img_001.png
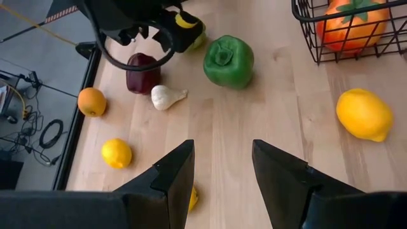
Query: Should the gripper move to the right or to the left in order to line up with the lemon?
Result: right
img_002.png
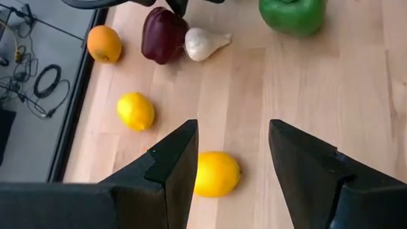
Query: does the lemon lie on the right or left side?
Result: left
